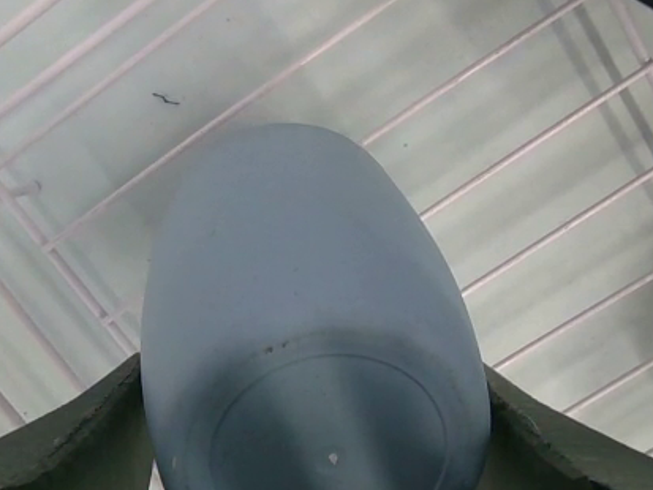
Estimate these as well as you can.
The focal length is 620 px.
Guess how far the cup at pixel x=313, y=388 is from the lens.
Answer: around 3.7 in
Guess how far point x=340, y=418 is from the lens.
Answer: around 3.8 in
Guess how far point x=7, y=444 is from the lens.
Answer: around 3.5 in
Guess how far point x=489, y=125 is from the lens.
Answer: around 8.5 in
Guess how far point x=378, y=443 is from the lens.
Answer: around 3.8 in
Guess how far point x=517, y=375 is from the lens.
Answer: around 9.1 in
